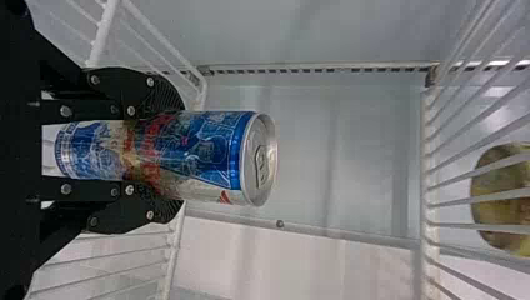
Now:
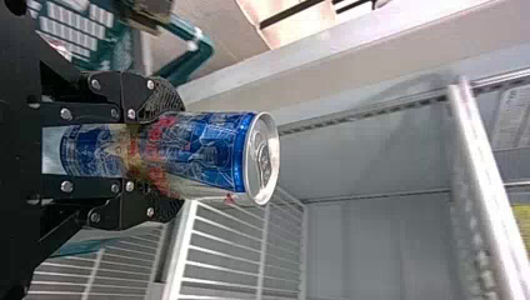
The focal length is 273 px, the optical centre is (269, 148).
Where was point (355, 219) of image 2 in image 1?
[278, 107]
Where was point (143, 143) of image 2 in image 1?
moved
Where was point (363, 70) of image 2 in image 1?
out of view
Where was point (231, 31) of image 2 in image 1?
out of view
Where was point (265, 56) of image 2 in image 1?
out of view
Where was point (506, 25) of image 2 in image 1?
out of view
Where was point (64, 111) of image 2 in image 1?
on the gripper
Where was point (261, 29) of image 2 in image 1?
out of view
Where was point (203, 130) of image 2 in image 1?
moved
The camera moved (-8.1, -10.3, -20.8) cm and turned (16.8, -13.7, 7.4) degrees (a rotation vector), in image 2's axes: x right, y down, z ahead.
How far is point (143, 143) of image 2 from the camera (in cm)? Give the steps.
Match in image 1: it moved, so can't triangulate
Depth ≈ 14.4 cm
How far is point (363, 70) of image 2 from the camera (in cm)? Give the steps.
Match in image 1: out of view, so can't triangulate
Depth ≈ 24.8 cm
